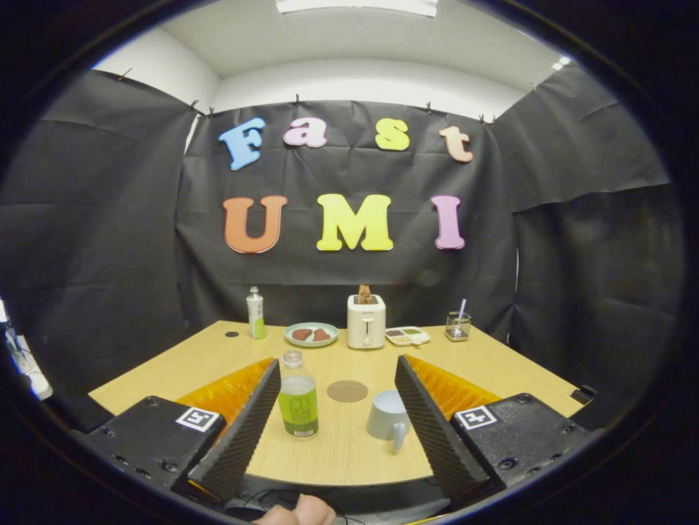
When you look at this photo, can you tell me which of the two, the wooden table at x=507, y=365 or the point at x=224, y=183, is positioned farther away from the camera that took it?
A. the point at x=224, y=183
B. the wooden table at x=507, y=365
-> A. the point at x=224, y=183
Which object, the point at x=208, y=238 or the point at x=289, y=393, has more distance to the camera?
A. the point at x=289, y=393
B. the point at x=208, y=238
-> B. the point at x=208, y=238
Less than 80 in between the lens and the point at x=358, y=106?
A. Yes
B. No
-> A. Yes
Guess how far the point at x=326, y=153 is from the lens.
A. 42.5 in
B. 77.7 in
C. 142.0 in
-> A. 42.5 in
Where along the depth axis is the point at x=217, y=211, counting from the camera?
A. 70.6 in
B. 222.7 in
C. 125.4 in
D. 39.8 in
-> D. 39.8 in
